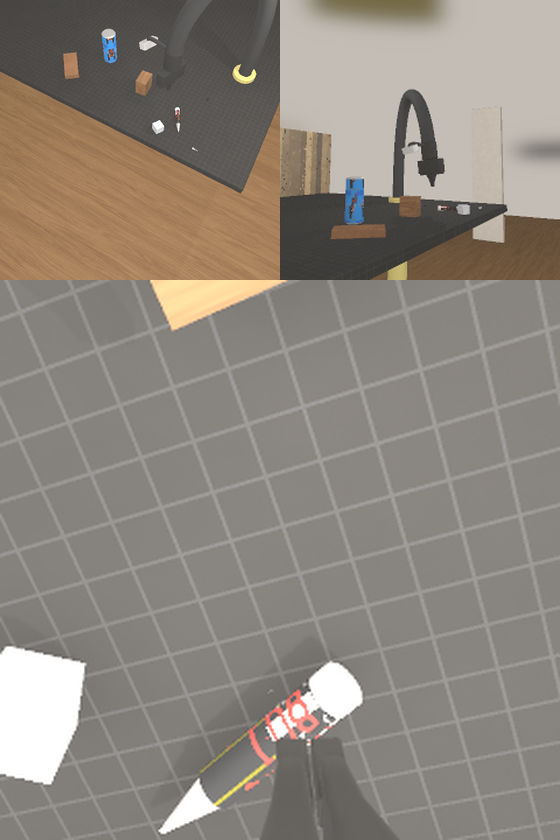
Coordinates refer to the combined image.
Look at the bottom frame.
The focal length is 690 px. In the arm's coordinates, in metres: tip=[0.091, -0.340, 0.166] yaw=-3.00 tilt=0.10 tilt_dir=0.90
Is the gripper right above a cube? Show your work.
Cube: pixel (25, 715)
Spot straight below the gripper: (306, 559)
Offset right in the picture ≈ -0.094 m
Offset up in the picture ≈ -0.044 m
Picture right, in the arm's axes = (cos(yaw), sin(yaw)) = (cos(-3.00), sin(-3.00)) = (-0.990, -0.141)
Picture up, in the arm's axes = (-sin(yaw), cos(yaw)) = (0.141, -0.990)
Move = offset right × picture right + offset up × picture up = -0.094 × (-0.990, -0.141) + (-0.044) × (0.141, -0.990) = (0.087, 0.057) m
Goal = tip + move = (0.091, -0.340) + (0.087, 0.057) = (0.178, -0.283) m
Length of the move = √(0.087² + 0.057²) = 0.104 m
Lined up (within 0.02 m)? 0.104 ≥ 0.02, so no
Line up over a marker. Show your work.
Marker: pixel (258, 744)
Spot straight below the gripper: (306, 559)
Offset right in the picture ≈ -0.018 m
Offset up in the picture ≈ -0.066 m
Picture right, in the arm's axes = (cos(yaw), sin(yaw)) = (cos(-3.00), sin(-3.00)) = (-0.990, -0.141)
Picture up, in the arm's axes = (-sin(yaw), cos(yaw)) = (0.141, -0.990)
Move = offset right × picture right + offset up × picture up = -0.018 × (-0.990, -0.141) + (-0.066) × (0.141, -0.990) = (0.009, 0.068) m
Goal = tip + move = (0.091, -0.340) + (0.009, 0.068) = (0.100, -0.272) m
Length of the move = √(0.009² + 0.068²) = 0.069 m
Lined up already (within 0.02 m)? 0.069 ≥ 0.02, so no
